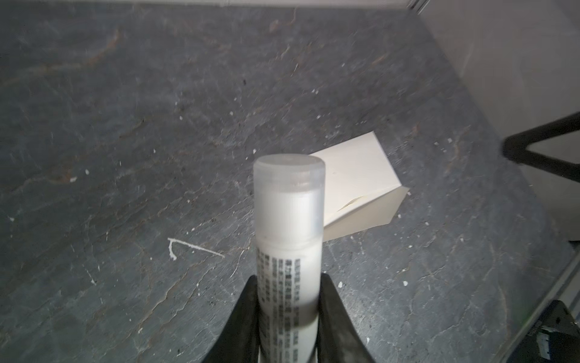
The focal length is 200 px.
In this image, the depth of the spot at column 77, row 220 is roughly 226 millimetres.
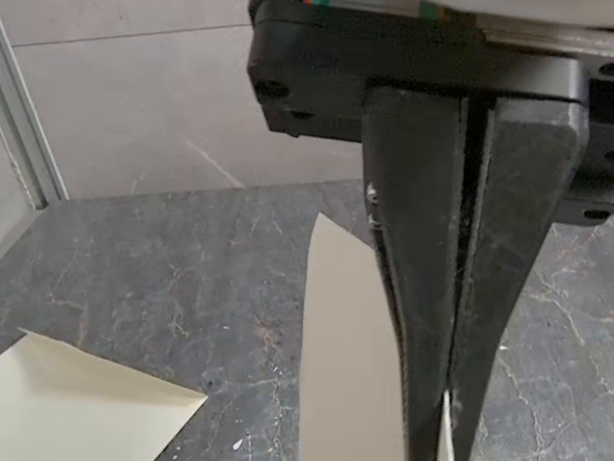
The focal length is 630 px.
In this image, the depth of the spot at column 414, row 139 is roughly 121 millimetres.
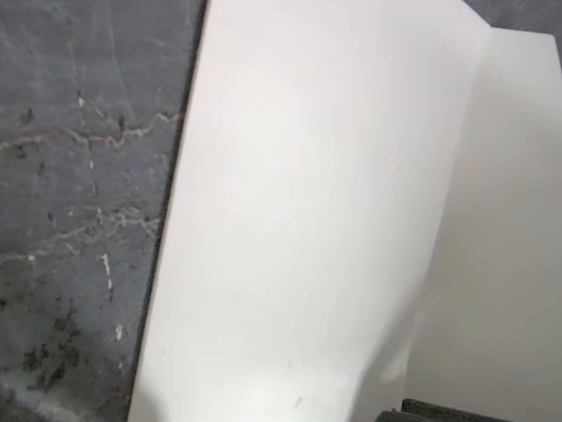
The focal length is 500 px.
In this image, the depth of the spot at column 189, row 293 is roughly 98 millimetres.
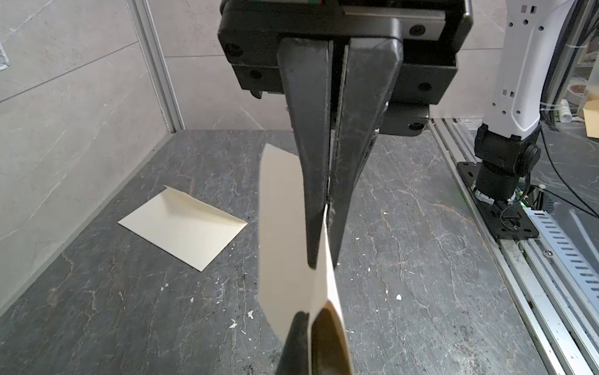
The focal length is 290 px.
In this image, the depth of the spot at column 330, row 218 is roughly 103 millimetres.
